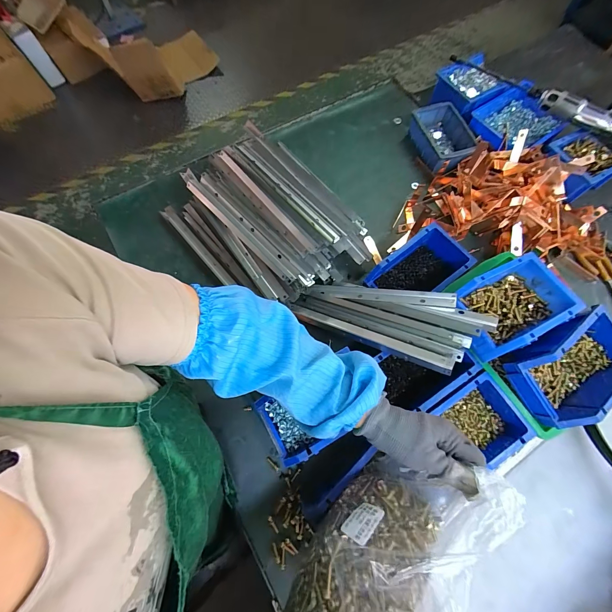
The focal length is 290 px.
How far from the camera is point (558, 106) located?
1.859ft

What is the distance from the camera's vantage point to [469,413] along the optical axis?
0.43m

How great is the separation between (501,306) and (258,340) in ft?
1.21

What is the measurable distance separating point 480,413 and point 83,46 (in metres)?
2.70

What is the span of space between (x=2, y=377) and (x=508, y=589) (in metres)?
0.64

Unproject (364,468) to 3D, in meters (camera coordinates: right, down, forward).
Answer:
(0.074, 0.206, 0.363)

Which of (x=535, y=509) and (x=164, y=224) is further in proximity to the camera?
(x=164, y=224)

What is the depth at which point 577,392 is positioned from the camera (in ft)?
1.31

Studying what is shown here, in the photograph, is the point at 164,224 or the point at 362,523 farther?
the point at 164,224

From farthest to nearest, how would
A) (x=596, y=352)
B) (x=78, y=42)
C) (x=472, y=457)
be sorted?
(x=78, y=42) > (x=596, y=352) > (x=472, y=457)

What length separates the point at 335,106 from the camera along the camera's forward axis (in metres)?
0.67

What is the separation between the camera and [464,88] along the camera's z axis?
0.63 meters

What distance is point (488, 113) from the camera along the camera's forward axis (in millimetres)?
646

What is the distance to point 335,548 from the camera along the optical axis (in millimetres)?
283

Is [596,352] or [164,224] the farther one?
[164,224]

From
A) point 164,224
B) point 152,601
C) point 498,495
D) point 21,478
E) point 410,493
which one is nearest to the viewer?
point 21,478

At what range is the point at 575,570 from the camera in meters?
0.41

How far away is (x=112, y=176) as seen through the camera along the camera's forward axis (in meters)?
1.60

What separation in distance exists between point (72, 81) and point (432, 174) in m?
2.46

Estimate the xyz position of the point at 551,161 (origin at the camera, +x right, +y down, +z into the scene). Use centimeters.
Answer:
(46.5, -27.4, 54.1)

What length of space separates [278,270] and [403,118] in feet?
1.69

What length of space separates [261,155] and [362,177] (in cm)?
22.9

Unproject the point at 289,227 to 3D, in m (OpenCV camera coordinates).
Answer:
(-0.027, -0.129, 0.469)
